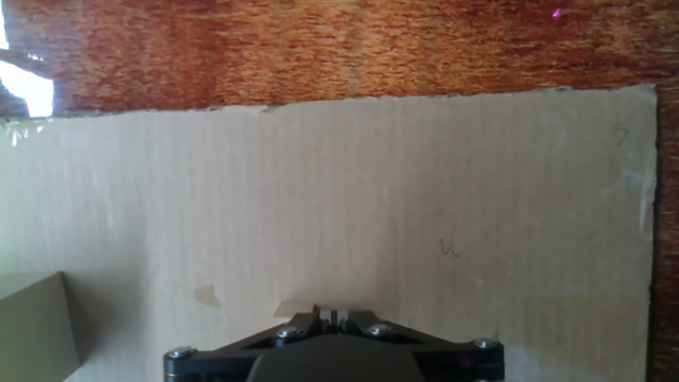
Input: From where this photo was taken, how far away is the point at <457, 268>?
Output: About 10.3 in.
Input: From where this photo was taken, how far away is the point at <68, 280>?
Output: About 11.1 in.
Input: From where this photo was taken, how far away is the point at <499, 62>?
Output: About 9.8 in.
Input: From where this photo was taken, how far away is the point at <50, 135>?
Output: About 10.8 in.
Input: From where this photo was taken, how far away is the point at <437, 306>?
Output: About 10.4 in.
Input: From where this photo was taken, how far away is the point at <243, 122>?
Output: About 10.3 in.
